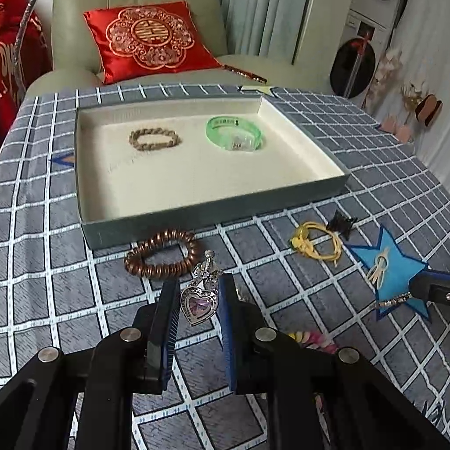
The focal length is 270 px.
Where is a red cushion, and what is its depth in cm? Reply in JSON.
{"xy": [156, 38], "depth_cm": 77.2}
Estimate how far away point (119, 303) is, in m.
0.187
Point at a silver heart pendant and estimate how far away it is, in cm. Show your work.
Location: (197, 304)
Endpoints: (190, 286), (207, 319)
Size in pixels = √((207 - 190)² + (319 - 286)²) = 37 px
True size ≈ 1.7 cm
Depth = focal length · true size / size in pixels = 270 · 1.7 / 37 = 12.4 cm
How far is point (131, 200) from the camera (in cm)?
25.4
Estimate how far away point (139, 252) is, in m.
0.211
